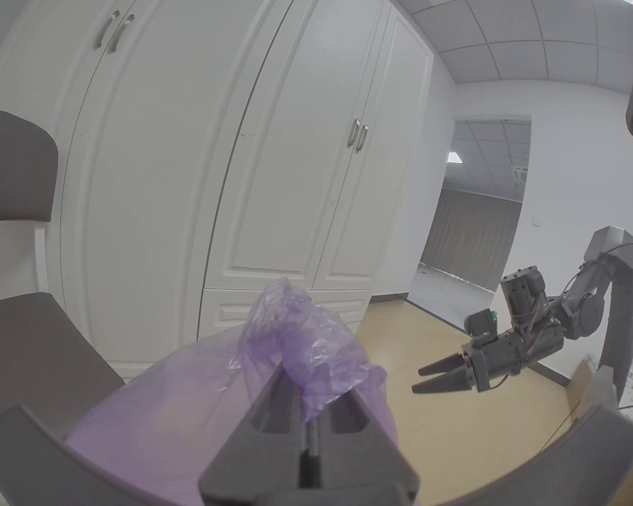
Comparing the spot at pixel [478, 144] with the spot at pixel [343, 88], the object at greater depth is the spot at pixel [478, 144].
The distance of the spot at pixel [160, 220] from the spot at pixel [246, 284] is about 315 mm.
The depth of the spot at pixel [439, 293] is 3497 mm.
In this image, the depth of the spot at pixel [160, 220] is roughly 443 mm.
